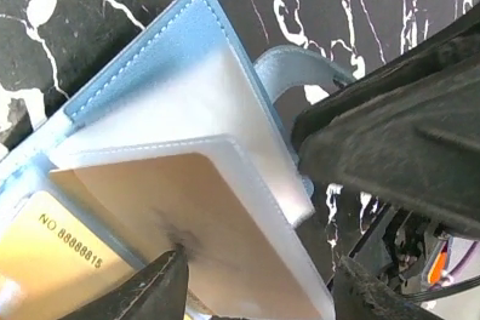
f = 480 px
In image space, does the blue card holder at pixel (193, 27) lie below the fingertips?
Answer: no
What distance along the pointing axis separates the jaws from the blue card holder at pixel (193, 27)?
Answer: 5.4 cm
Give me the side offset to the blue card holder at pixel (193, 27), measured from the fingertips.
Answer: left: 2.0 cm
